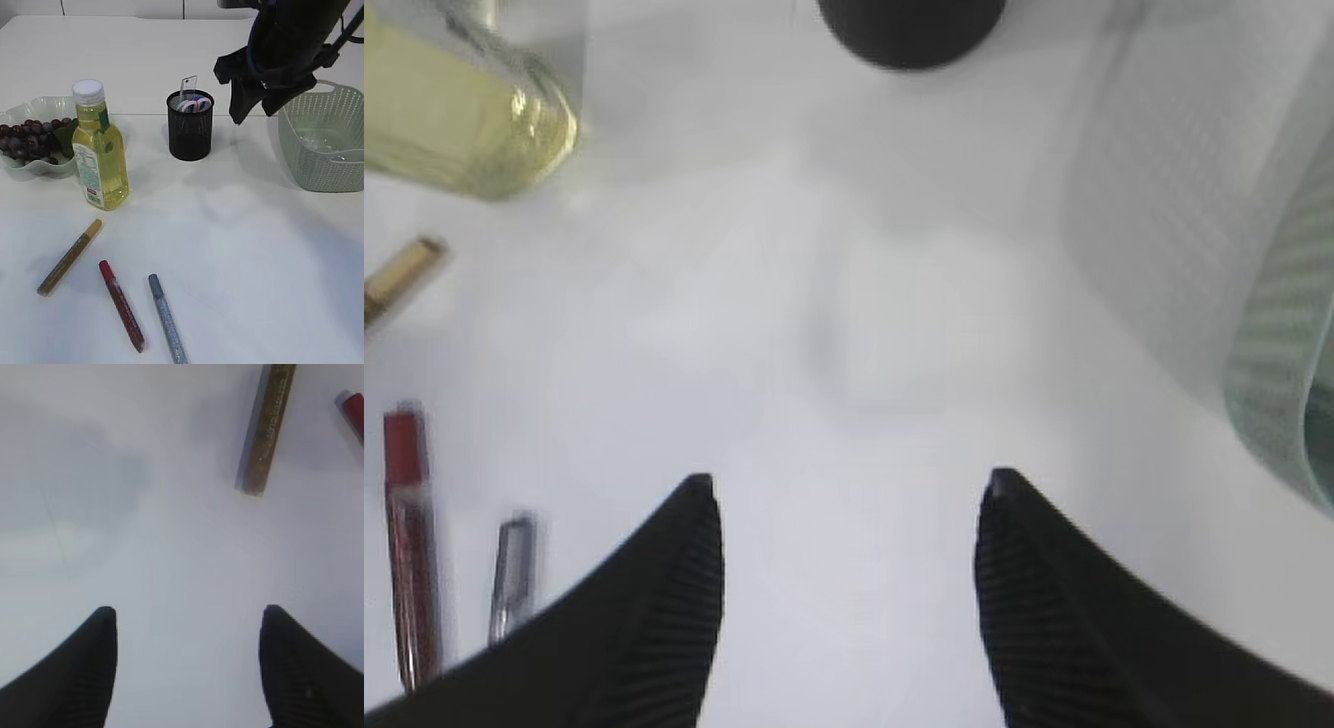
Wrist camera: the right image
In the hand cam, gripper up or down to aim squarely at the bottle near x=456, y=107?
(1) down (2) up
2
What's the left-right separation from the fingertips to the holder near x=912, y=30?
(1) left by 0.028 metres (2) right by 0.028 metres
2
Tell me the sideways distance I'd have to cover to line up with the bottle near x=456, y=107.
(1) left by 0.124 metres (2) right by 0.124 metres
1
How far is the red pen near x=409, y=531 laterally from where the fingertips are?
(1) right by 0.181 metres (2) left by 0.181 metres
2
For the gripper to line up with the red pen near x=409, y=531, what vertical move in the gripper frame is needed?
(1) up by 0.133 metres (2) down by 0.133 metres
2
If we only count the gripper's forward direction, how far is the holder near x=912, y=30 from the fingertips?
(1) 0.061 metres (2) 0.107 metres (3) 0.187 metres
3
